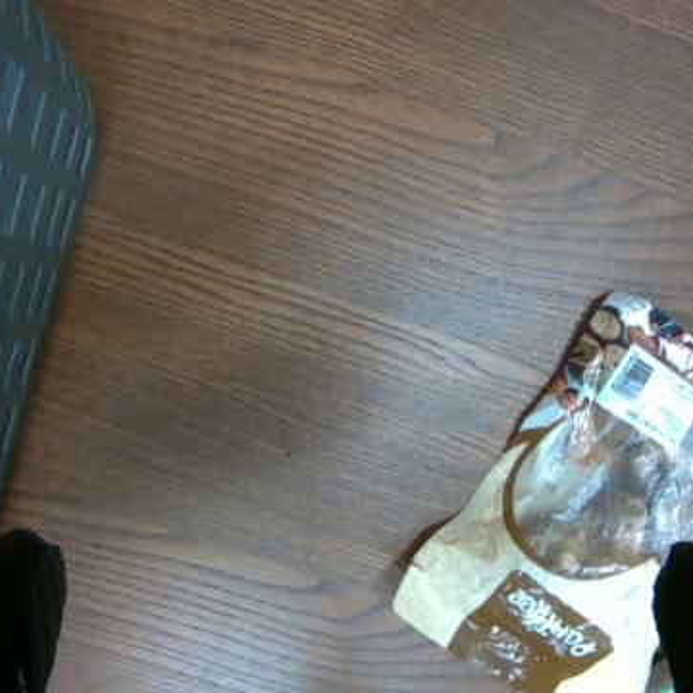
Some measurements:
- the white barcode label side-to-side offset from the fingertips: right by 16.3 cm
- the white barcode label depth along approach from fingertips: 22.8 cm
